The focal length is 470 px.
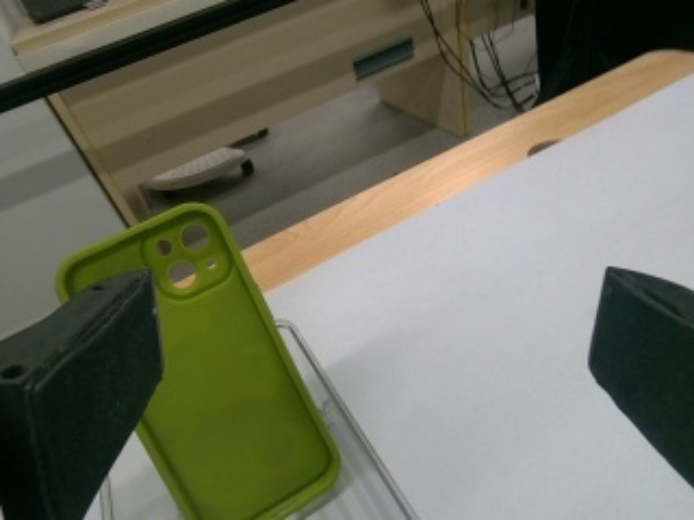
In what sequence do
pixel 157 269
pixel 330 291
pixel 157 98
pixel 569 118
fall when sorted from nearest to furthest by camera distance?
1. pixel 157 269
2. pixel 330 291
3. pixel 569 118
4. pixel 157 98

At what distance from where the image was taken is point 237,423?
224 millimetres

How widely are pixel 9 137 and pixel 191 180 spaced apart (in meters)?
0.74

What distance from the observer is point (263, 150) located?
6.698 ft

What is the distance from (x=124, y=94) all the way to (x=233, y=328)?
1.17 meters

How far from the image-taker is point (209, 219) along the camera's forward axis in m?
0.22

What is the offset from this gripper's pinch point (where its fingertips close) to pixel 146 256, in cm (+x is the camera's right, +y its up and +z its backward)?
(-9.6, 0.9, -9.6)

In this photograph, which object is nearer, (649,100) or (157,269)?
(157,269)

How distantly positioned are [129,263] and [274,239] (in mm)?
247

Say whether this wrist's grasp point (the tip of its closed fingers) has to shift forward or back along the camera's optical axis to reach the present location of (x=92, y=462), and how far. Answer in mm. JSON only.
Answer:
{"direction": "back", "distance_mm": 47}

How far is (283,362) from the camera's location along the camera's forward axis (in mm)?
228

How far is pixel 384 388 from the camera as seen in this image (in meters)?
0.28

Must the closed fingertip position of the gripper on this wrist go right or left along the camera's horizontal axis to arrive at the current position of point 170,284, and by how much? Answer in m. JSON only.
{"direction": "left", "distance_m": 0.085}

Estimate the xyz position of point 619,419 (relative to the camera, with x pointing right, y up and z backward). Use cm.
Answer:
(13.4, -7.9, -23.7)

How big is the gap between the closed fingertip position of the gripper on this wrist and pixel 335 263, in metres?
0.26

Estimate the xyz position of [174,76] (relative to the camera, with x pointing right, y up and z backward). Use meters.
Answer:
(-0.451, 0.478, -1.201)

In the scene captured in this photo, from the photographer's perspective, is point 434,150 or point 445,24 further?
point 434,150

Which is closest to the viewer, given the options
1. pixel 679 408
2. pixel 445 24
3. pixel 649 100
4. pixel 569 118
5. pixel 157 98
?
pixel 679 408

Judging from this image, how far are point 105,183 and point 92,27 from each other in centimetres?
38.6

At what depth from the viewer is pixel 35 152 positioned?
110.9cm

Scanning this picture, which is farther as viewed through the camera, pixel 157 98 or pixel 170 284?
pixel 157 98

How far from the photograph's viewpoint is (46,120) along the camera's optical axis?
1.09 m

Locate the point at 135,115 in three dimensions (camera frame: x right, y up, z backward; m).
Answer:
(-0.558, 0.380, -1.208)

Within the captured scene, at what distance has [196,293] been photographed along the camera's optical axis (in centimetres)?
21.6

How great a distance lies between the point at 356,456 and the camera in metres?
0.25

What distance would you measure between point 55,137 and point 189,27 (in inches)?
19.73

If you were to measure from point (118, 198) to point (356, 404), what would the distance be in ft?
3.99
